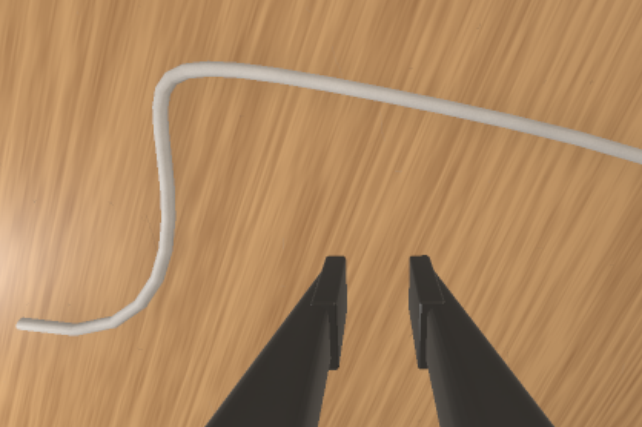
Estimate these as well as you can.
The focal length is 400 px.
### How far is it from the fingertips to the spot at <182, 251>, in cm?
10.5

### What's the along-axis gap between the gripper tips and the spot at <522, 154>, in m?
0.054

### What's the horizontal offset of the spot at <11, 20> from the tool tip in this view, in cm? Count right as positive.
-14.8

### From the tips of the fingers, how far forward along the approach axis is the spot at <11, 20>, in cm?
5.3

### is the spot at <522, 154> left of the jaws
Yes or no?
no

